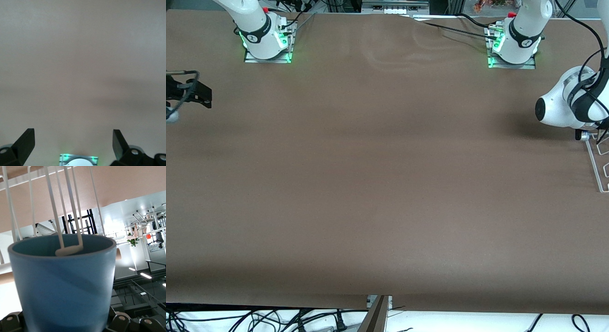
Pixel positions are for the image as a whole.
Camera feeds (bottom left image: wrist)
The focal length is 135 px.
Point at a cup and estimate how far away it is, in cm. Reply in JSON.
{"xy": [63, 284], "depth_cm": 7.5}
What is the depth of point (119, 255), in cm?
15.3
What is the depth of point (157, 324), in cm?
9.8
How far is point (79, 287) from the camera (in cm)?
7.8
